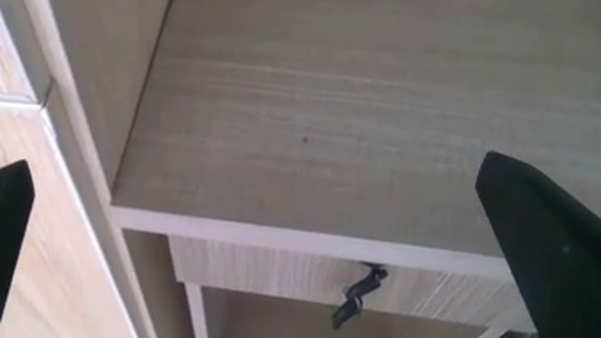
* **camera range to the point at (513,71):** 18.0 in
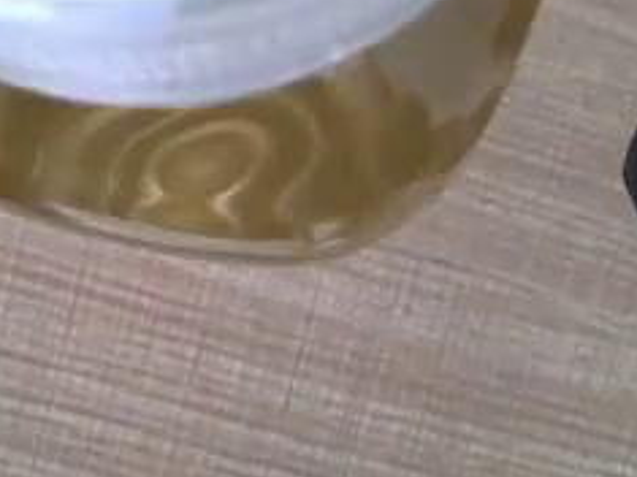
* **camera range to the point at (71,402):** 8.1 in
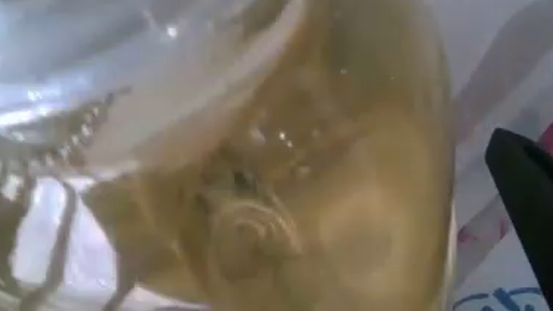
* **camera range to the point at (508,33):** 7.5 in
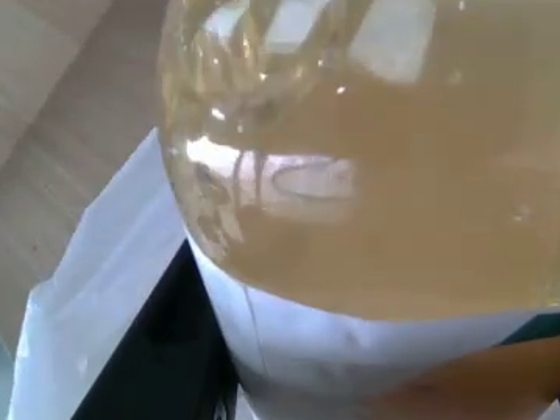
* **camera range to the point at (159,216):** 6.9 in
